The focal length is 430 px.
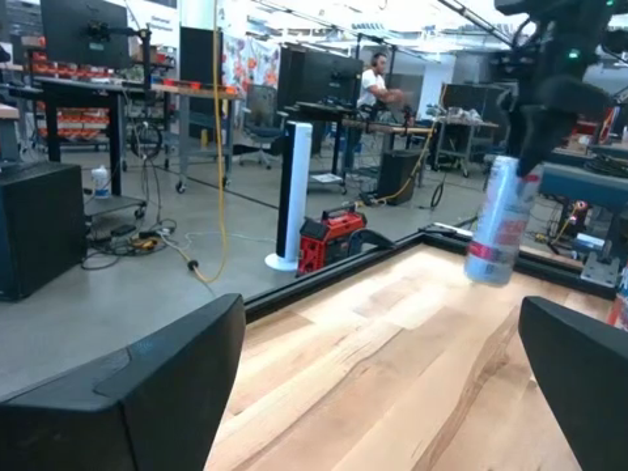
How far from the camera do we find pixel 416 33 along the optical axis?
5.232 meters

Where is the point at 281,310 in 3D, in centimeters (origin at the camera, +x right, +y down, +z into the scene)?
(-3.7, 9.1, 51.3)

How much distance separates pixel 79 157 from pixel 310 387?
4156 millimetres

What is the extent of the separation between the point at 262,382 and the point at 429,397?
0.509 ft

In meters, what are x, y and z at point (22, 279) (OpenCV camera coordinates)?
(-1.304, 0.199, 1.988)

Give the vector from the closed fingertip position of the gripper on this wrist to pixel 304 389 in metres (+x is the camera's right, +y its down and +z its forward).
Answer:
(-0.026, 0.119, 0.274)

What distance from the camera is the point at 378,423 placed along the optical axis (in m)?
0.350

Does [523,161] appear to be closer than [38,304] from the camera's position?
Yes

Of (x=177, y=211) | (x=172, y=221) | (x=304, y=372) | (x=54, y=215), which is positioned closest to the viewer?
(x=304, y=372)

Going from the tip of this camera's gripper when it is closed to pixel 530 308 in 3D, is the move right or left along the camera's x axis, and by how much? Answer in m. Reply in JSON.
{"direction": "right", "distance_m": 0.035}

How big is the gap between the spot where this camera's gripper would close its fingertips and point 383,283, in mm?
519

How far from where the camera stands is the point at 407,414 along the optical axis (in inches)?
14.26

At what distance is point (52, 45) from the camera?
2428 mm

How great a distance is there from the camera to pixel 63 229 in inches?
89.37

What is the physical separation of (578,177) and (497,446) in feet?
2.876

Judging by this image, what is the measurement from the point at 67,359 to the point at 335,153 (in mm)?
3318

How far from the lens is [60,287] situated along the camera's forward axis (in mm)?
2179

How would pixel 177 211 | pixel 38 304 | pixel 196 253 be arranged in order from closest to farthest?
pixel 38 304, pixel 196 253, pixel 177 211

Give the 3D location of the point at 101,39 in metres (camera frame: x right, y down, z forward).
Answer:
(-1.288, -1.191, 2.674)

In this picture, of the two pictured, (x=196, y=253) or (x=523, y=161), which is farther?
(x=196, y=253)

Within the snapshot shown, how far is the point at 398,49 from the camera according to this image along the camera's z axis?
5264 millimetres

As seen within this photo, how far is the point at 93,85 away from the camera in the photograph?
2.815 metres

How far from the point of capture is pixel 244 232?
322.4cm

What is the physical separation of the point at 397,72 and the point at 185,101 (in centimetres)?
297.6

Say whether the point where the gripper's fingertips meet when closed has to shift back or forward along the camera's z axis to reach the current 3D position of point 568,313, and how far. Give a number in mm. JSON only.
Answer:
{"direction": "back", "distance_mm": 19}

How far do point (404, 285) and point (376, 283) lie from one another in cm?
4.3

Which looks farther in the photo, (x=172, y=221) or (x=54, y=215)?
(x=172, y=221)
